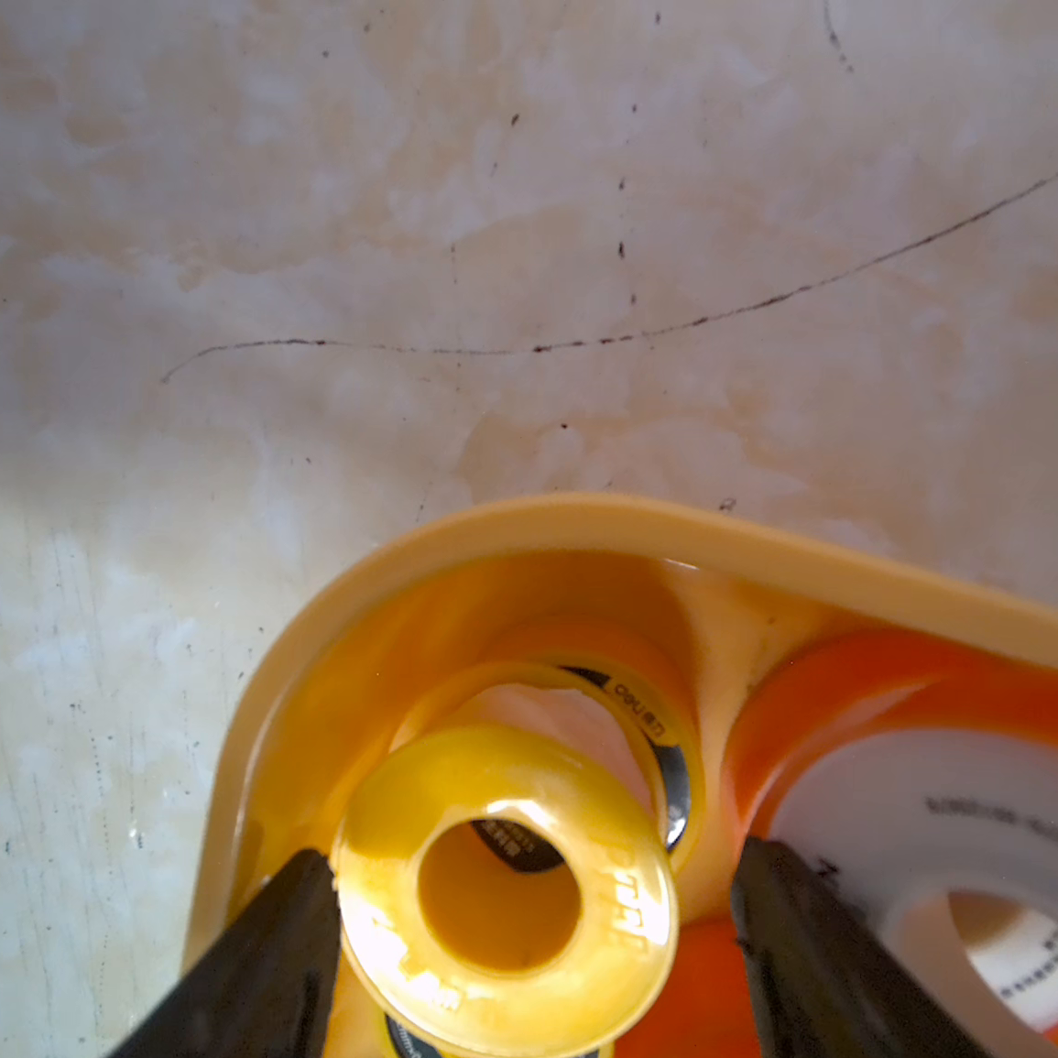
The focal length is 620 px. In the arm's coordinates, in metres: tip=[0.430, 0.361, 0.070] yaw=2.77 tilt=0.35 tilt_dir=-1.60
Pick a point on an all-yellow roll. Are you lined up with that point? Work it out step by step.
All-yellow roll: pixel (387, 952)
Spot straight below the gripper: (551, 842)
Error right in the image ≈ -0.023 m
Error up in the image ≈ -0.008 m
Image right, in the arm's axes = (cos(yaw), sin(yaw)) = (cos(2.77), sin(2.77)) = (-0.932, 0.363)
Image up, in the arm's axes = (-sin(yaw), cos(yaw)) = (-0.363, -0.932)
Move = error right × image right + error up × image up = -0.023 × (-0.932, 0.363) + (-0.008) × (-0.363, -0.932) = (0.024, -0.001) m
Goal = tip + move = (0.430, 0.361) + (0.024, -0.001) = (0.454, 0.360) m
Length of the move = √(0.024² + (-0.001)²) = 0.024 m
Lined up (within 0.02 m)? 0.024 ≥ 0.02, so no
